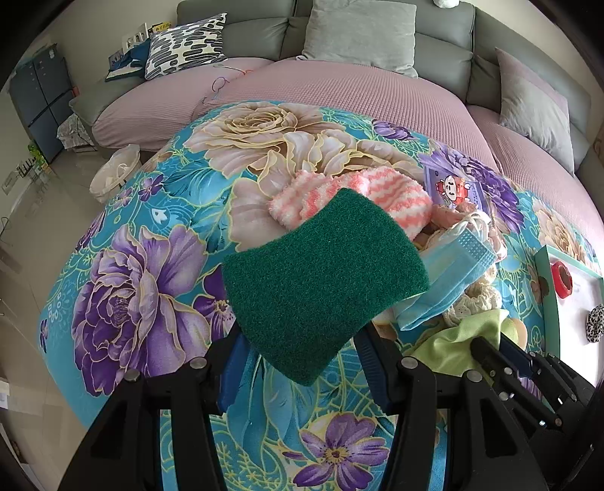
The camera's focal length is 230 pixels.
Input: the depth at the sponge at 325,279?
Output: 10.9 cm.
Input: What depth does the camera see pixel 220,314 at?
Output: 18.6 cm.
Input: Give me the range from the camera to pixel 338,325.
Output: 10.2 cm.
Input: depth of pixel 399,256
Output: 11.3 cm.
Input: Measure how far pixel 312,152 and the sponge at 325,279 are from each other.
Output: 22.8 cm.
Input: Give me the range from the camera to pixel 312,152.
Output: 28.1 cm.
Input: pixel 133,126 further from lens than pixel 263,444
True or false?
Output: True.
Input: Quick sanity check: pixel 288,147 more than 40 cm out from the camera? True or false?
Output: False.
